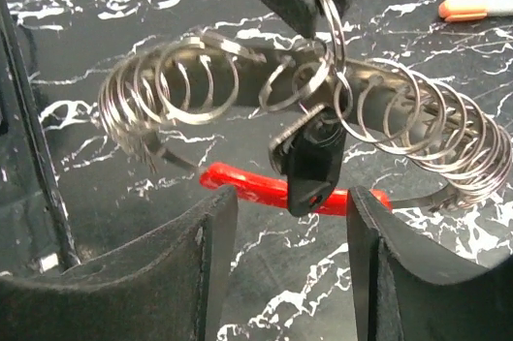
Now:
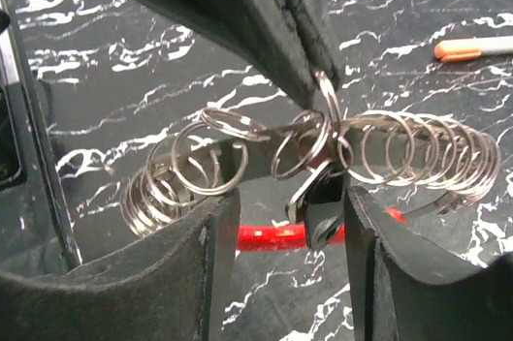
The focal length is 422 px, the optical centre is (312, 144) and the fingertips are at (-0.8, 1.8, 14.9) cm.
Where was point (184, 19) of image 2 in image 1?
out of view
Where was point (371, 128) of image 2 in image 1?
[375, 81]
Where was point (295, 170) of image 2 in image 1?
[287, 106]
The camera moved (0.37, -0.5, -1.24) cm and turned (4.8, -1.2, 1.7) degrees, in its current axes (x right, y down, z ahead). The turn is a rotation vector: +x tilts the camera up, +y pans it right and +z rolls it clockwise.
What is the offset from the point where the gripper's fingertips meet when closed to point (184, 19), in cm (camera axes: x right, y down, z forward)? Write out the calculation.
Same point in image 1: out of view, so can't triangulate
Depth ≈ 13.0 cm
Right of the camera = (x − centre x) × depth ÷ focal length = (184 − 312) × 13.0 ÷ 422 = -3.9 cm
Down from the camera = (y − centre y) × depth ÷ focal length = (19 − 144) × 13.0 ÷ 422 = -3.9 cm
From the fingertips = (right, down, depth) − fingertips = (-3.9, -3.9, 13.0) − (-0.8, 1.8, 14.9) = (-3.1, -5.7, -1.9) cm
Between the fingers? no
